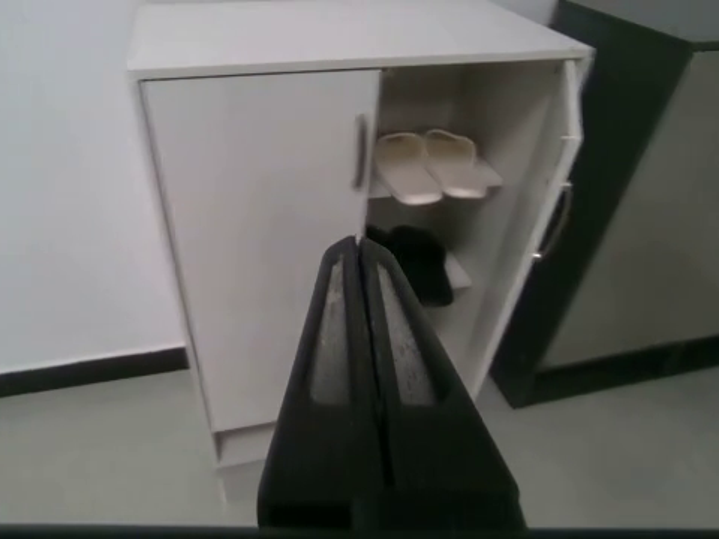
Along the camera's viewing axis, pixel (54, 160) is 65.2 centimetres out.
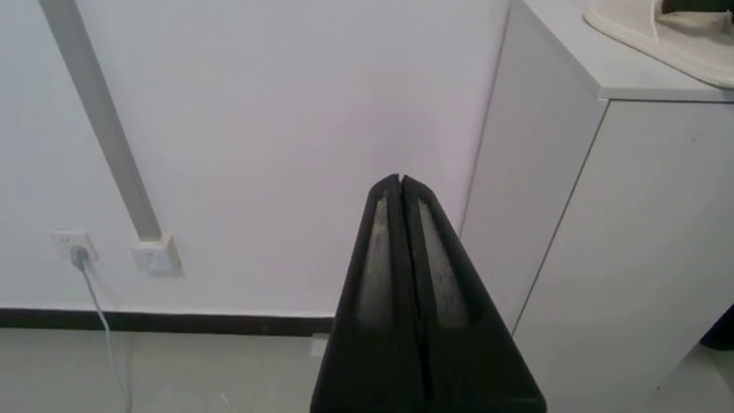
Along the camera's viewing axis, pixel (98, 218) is 71.4 centimetres out.
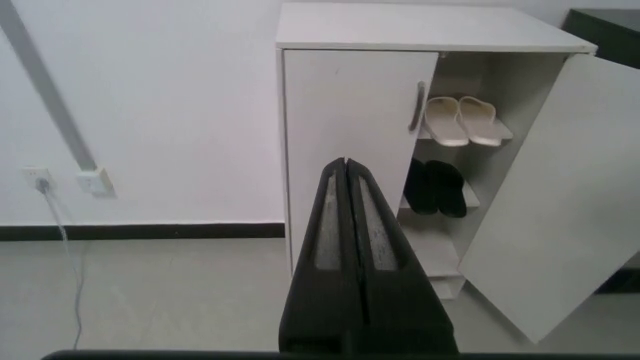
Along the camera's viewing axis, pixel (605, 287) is 93.9 centimetres out.
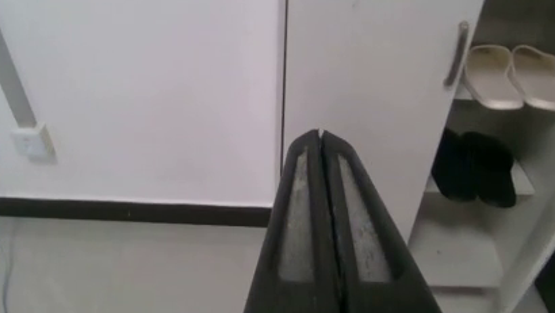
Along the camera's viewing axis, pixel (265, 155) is 93.5 centimetres out.
